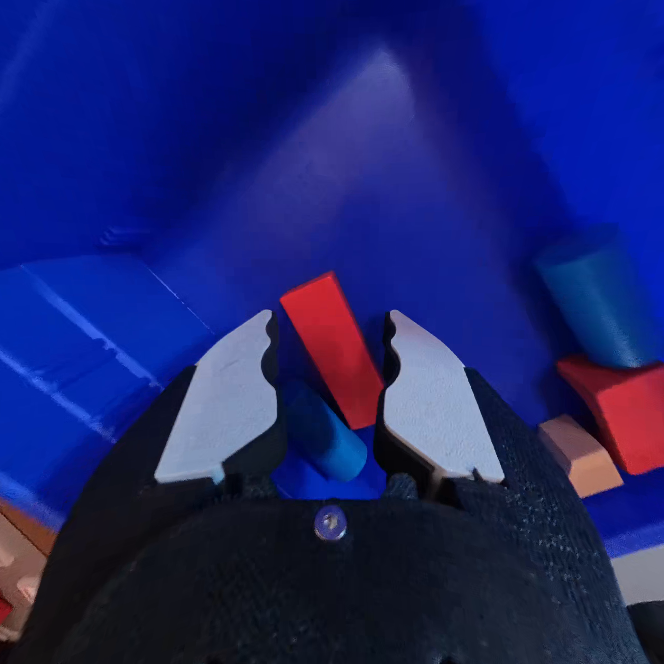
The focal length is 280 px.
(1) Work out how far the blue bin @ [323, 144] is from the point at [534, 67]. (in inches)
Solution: 3.4 inches
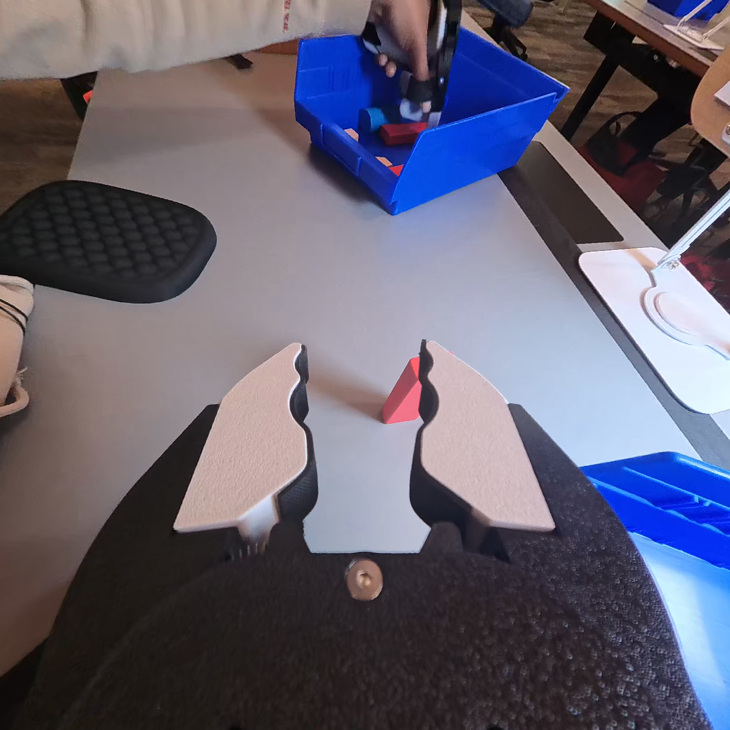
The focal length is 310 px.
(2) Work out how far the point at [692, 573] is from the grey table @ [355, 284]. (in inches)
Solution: 14.5 inches
